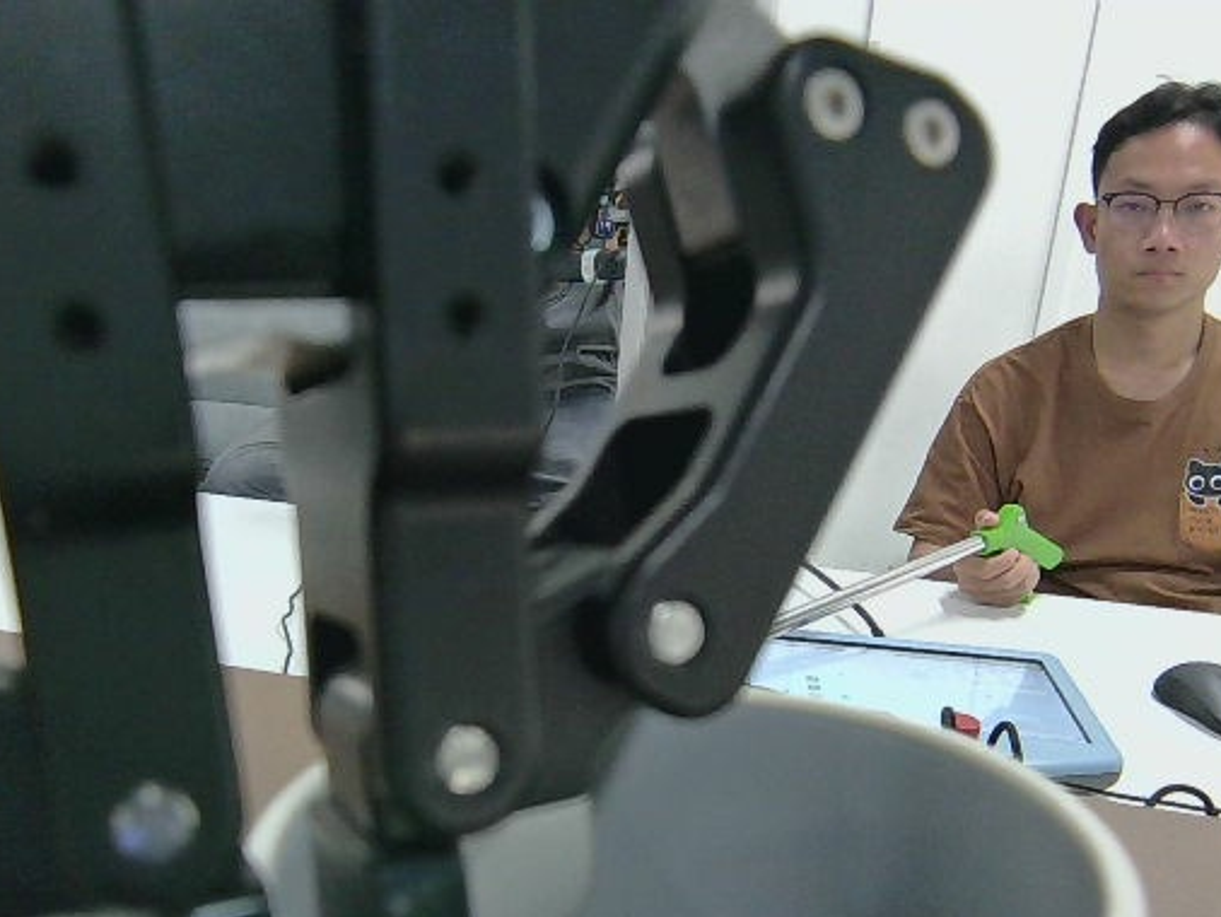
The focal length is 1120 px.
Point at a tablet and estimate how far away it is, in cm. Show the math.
Pixel: (944, 688)
Edges: (795, 637), (1110, 736)
Apparent span = sqrt((1110 - 795)^2 + (736 - 637)^2) = 330 px
Real span: about 27.5 cm
Depth = focal length * real span / apparent span = 1120 * 27.5 / 330 = 93.3 cm
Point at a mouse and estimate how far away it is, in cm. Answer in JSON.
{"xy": [1214, 701], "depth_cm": 97.3}
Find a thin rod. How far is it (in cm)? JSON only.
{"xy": [920, 568], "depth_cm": 113.2}
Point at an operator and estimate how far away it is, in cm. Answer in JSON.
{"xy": [1147, 459], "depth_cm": 142.3}
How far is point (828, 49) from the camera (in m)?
0.096
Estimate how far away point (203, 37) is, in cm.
7.6
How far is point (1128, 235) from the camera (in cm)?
135.5
